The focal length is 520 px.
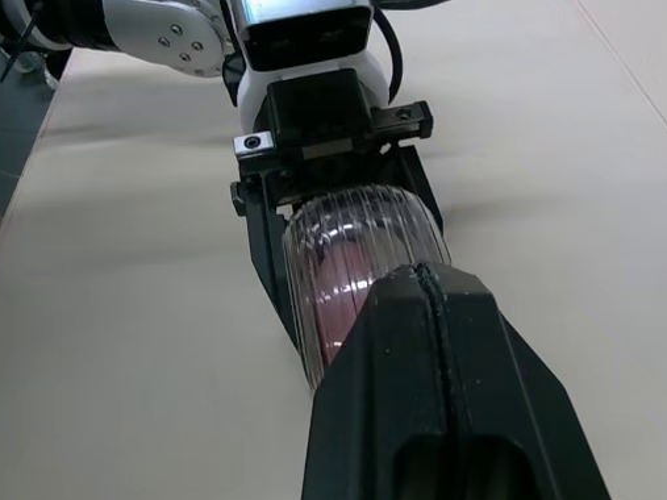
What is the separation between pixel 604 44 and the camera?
1.204 ft

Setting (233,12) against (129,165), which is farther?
(129,165)

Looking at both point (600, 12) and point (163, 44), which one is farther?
point (600, 12)

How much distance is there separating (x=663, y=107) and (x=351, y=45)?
0.255 meters

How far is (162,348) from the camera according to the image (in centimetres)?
22.2

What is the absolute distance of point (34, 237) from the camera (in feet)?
0.891

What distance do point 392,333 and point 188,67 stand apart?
0.239m

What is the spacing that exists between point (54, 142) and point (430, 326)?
321 mm

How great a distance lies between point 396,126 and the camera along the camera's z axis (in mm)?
191

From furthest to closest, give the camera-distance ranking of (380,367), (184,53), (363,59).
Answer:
1. (184,53)
2. (363,59)
3. (380,367)

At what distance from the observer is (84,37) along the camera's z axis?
0.852 feet

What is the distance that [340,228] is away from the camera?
14.4 centimetres

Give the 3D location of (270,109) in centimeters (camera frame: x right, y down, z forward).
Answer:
(-2.3, -5.1, 18.8)

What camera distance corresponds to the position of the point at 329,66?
0.186 meters

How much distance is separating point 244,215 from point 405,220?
0.092 m

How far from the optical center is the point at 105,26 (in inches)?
9.83

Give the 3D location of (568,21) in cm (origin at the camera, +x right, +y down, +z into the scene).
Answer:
(18.6, -18.0, 38.8)

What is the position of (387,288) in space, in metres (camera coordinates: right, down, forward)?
(0.008, 0.006, 0.078)

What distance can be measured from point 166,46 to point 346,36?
128 millimetres

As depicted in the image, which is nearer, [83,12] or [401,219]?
[401,219]

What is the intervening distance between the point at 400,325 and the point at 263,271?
0.114 metres

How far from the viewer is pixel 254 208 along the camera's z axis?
0.637 feet

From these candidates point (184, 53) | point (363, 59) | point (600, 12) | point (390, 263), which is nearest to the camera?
point (390, 263)
